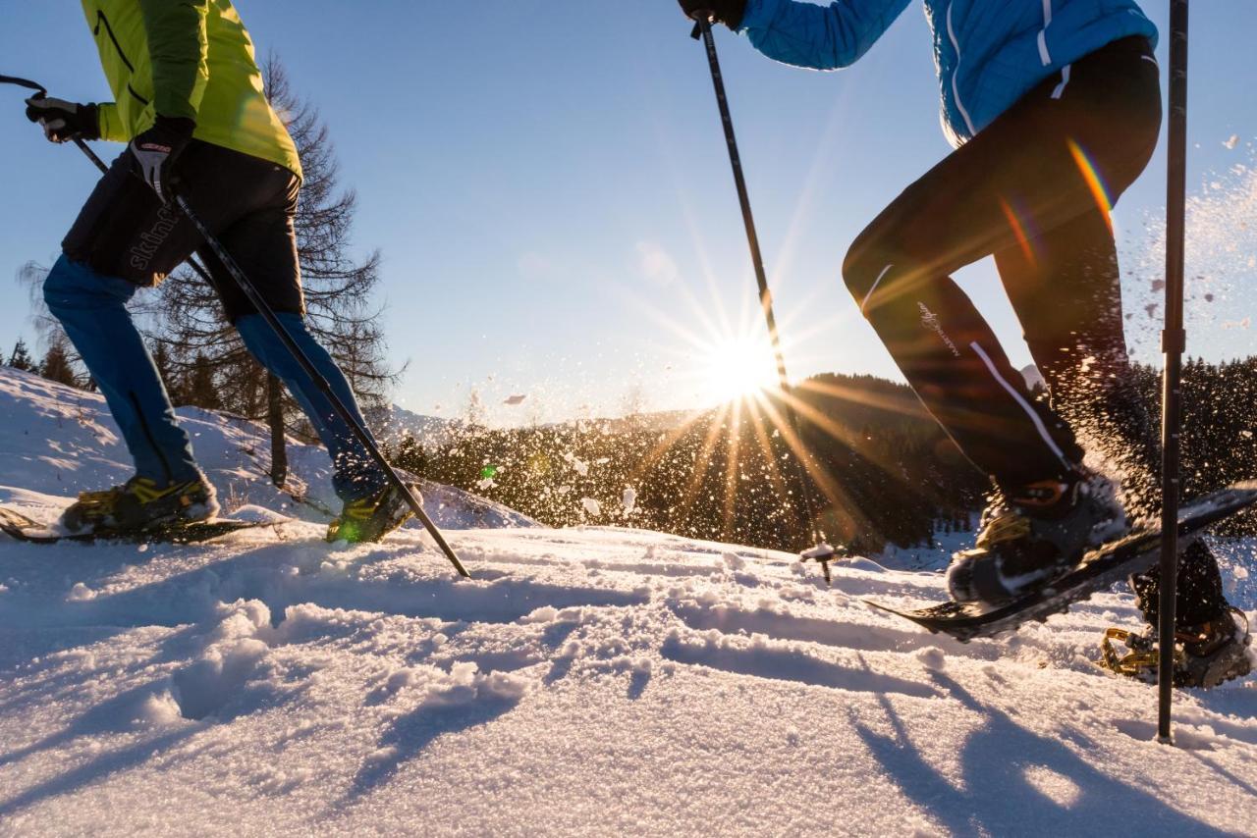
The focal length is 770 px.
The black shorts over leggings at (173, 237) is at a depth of 5 ft.
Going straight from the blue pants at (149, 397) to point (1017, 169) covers 5 ft.
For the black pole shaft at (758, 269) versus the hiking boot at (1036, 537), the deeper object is the black pole shaft.
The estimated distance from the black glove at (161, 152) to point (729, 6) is 3 ft.
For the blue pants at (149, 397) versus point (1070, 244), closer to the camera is point (1070, 244).
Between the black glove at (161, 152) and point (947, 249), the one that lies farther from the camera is the black glove at (161, 152).
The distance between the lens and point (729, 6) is 5 ft.
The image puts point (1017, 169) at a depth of 4 ft.
